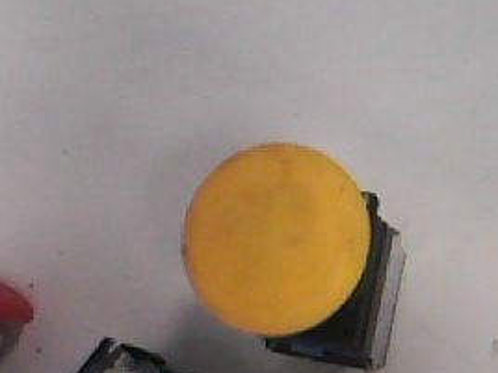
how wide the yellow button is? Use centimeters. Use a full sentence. Measured across, the yellow button comes to 3.8cm.
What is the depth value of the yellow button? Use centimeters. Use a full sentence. Relative to the camera, the yellow button sits at a depth of 17.8cm.
